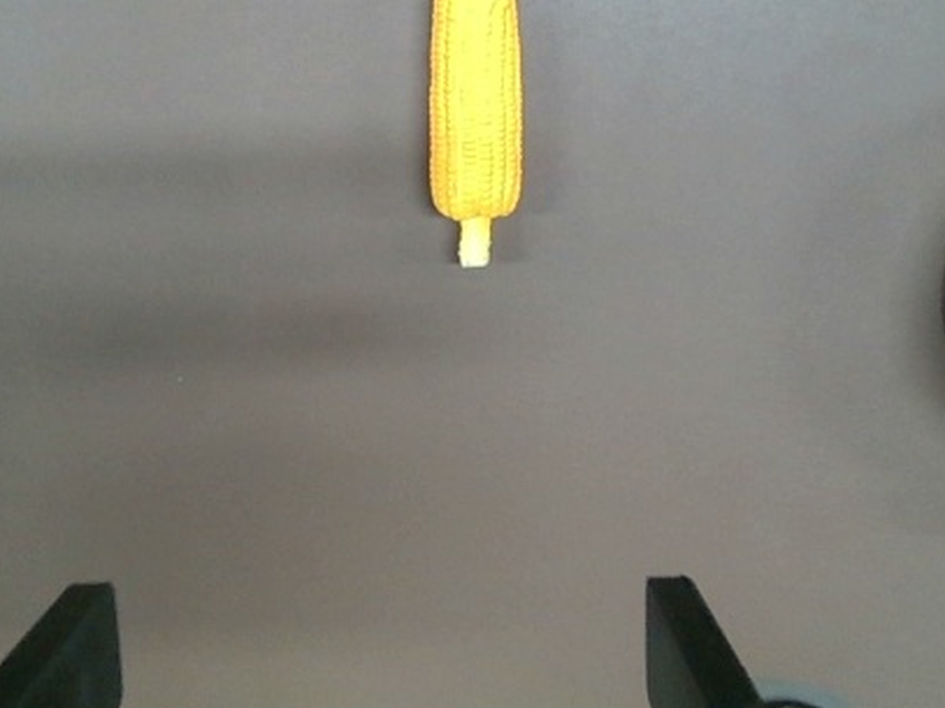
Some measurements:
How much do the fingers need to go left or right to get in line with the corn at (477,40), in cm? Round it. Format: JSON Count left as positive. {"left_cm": -3}
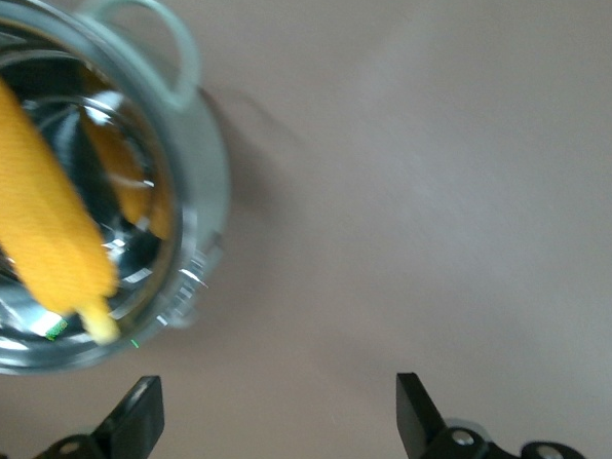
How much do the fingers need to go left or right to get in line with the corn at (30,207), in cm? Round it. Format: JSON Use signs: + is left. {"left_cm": 15}
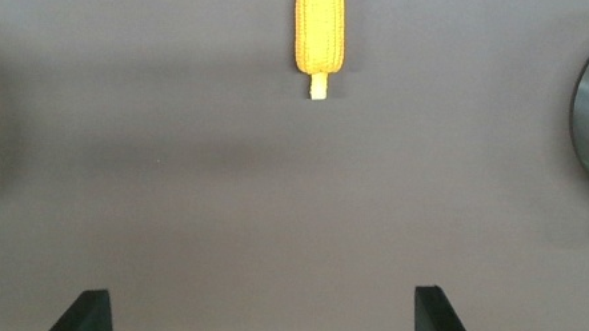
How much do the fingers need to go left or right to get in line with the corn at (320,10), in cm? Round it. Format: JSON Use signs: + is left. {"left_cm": -4}
